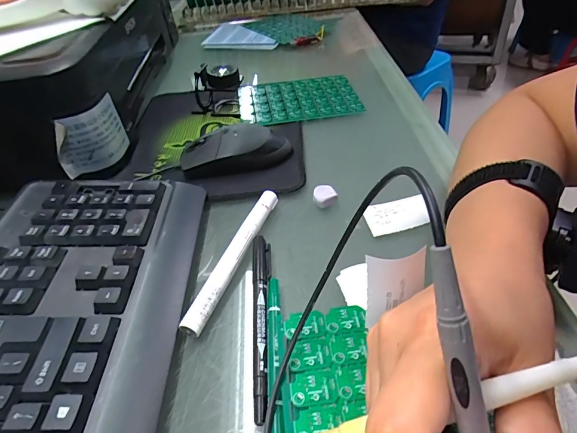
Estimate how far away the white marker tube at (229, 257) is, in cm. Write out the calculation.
Edges: (271, 190), (187, 332)
True span parallel to the image plane: about 12.9 cm
Span in pixels = sqrt((271 - 187)^2 + (332 - 190)^2) = 165 px
Focal length: about 380 px
Depth = focal length * true span / span in pixels = 380 * 12.9 / 165 = 29.7 cm
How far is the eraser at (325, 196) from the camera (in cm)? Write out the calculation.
Edges: (312, 196), (337, 196)
True span parallel to the image plane: about 2.3 cm
Span in pixels = 337 - 312 = 25 px
Depth = focal length * true span / span in pixels = 380 * 2.3 / 25 = 35.0 cm
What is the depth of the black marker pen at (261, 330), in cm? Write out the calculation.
Edges: (260, 235), (260, 426)
True span parallel to the image plane: about 13.1 cm
Span in pixels = 426 - 235 = 191 px
Depth = focal length * true span / span in pixels = 380 * 13.1 / 191 = 26.1 cm
